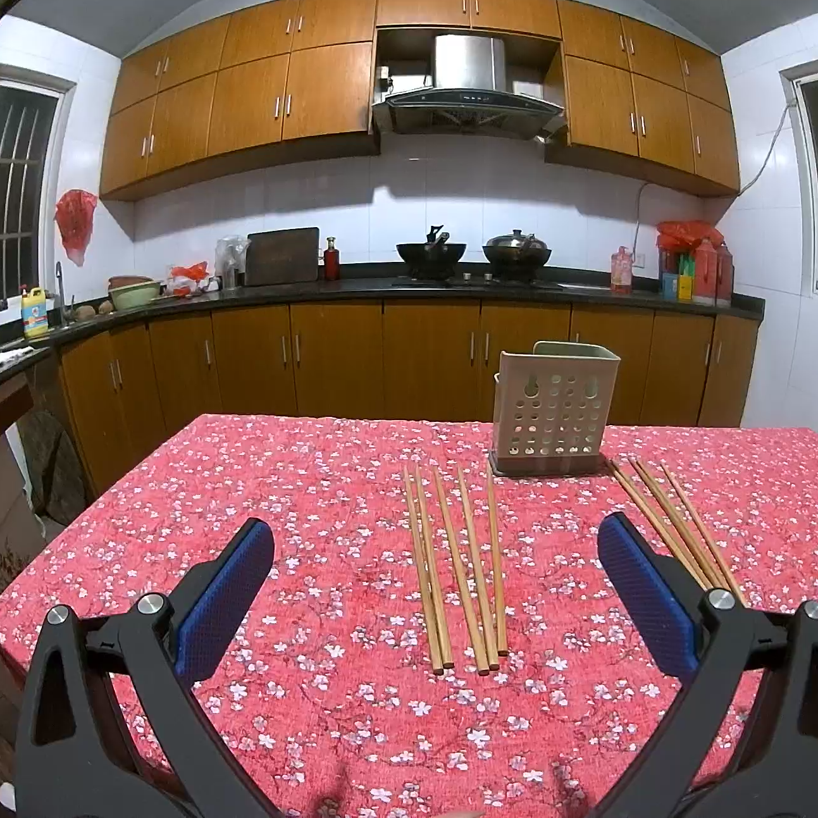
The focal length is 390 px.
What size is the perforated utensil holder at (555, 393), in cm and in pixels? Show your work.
Real span ≈ 15.8 cm
Edge pixels: (550, 475), (559, 342)
Span in pixels = √((559 − 550)² + (475 − 342)²) = 133 px
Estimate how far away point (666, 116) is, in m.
1.339
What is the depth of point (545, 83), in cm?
154.6
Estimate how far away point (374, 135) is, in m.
1.503
